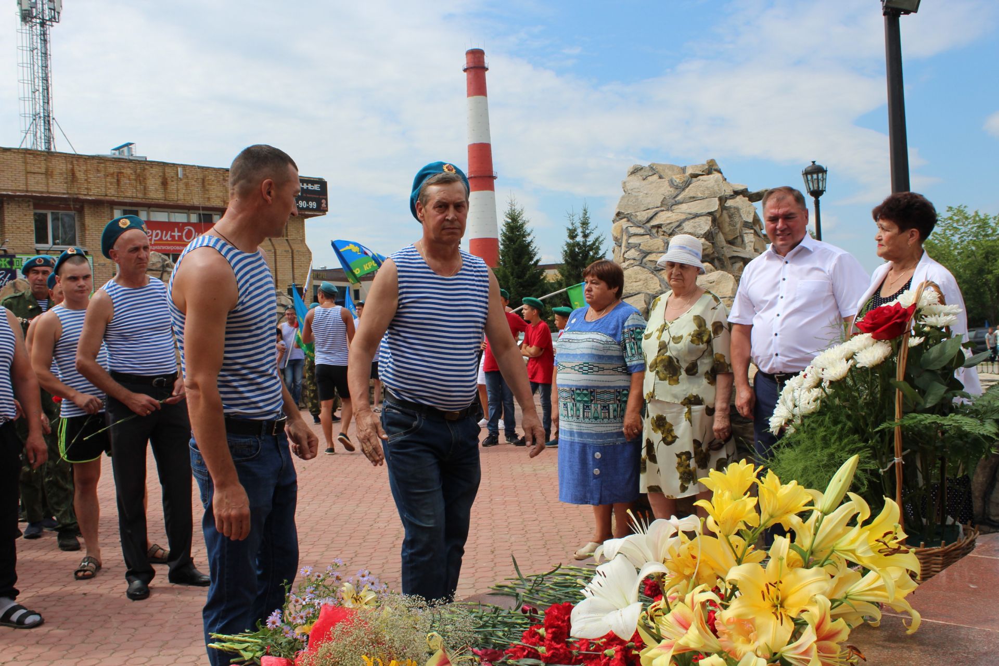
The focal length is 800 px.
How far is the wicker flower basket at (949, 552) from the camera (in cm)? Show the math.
Edge pixels: (918, 559), (978, 533)
Physical size ≈ 21.0 cm
Size in pixels = sqrt((978 - 918)^2 + (559 - 533)^2) = 65 px
Distance = focal length * physical size / size in pixels = 800 * 21.0 / 65 = 258.5 cm
